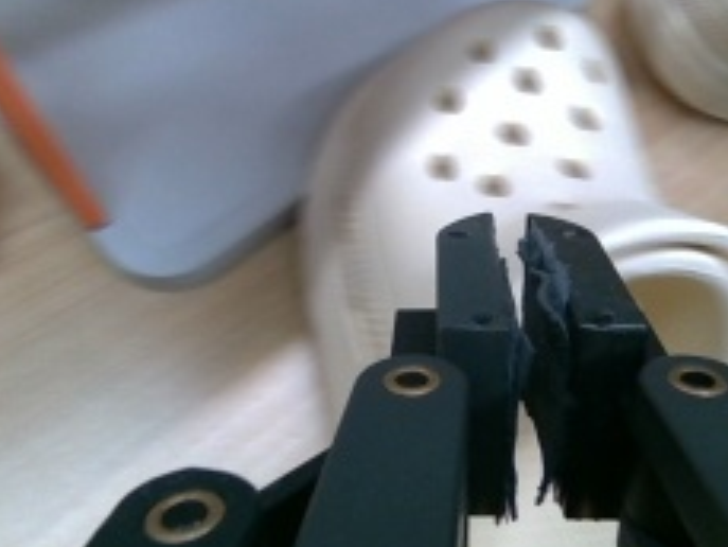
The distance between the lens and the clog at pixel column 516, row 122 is 0.200 m.
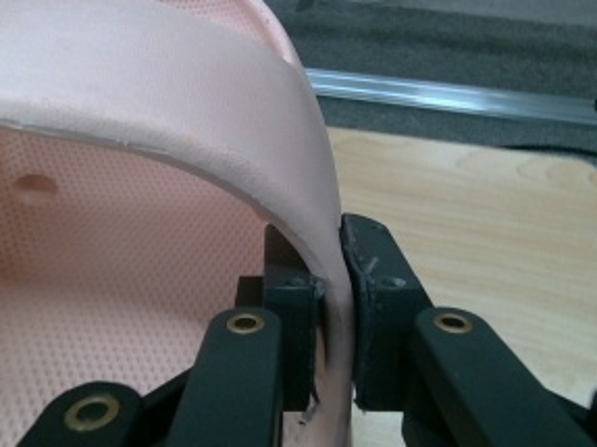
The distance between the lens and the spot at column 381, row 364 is 0.079 m.
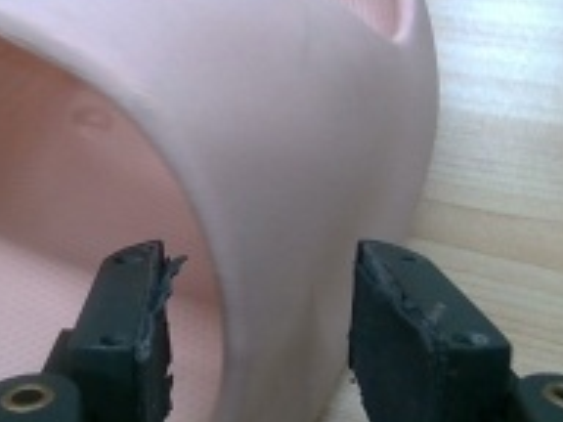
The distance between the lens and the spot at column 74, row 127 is 0.161 m.
